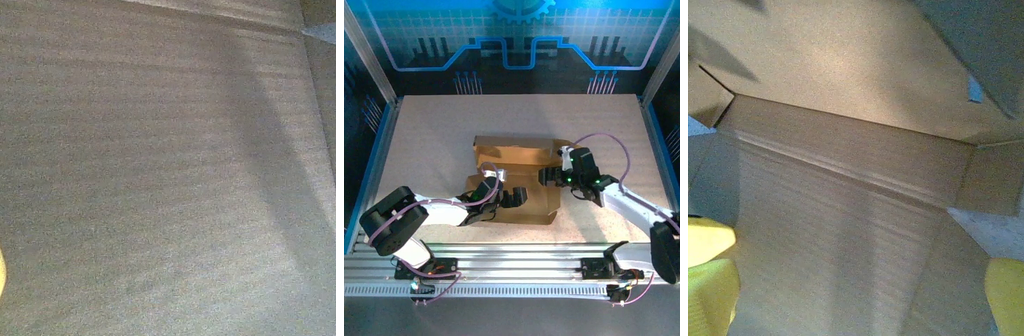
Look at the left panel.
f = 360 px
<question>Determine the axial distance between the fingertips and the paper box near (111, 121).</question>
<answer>4.9 cm</answer>
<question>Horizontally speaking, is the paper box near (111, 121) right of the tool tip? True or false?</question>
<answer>false</answer>
